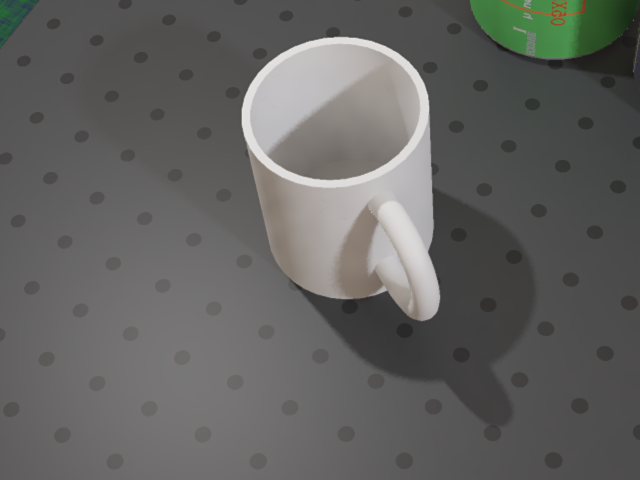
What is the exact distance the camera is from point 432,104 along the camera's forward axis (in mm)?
580

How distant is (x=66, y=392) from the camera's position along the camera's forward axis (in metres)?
0.523

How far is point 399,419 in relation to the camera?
505mm

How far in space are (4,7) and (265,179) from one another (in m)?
1.163

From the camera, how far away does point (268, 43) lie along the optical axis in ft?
1.989

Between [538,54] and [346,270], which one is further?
[538,54]

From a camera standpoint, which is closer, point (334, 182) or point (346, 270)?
point (334, 182)

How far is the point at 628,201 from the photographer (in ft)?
1.790

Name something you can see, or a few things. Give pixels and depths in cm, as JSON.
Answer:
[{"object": "mug", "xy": [341, 136], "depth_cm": 55.0}]

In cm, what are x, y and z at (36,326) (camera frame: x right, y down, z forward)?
(-11.2, 3.4, 54.0)

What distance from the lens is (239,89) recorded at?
594mm

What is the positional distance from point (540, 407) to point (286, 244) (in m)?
0.112

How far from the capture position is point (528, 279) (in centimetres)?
53.1

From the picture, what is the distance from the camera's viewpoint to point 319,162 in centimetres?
56.1

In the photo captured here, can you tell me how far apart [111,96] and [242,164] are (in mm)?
72

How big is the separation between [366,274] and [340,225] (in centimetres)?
3.7

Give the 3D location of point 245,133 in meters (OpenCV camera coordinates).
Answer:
(-0.026, -0.038, 0.483)

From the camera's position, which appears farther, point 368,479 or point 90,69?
point 90,69
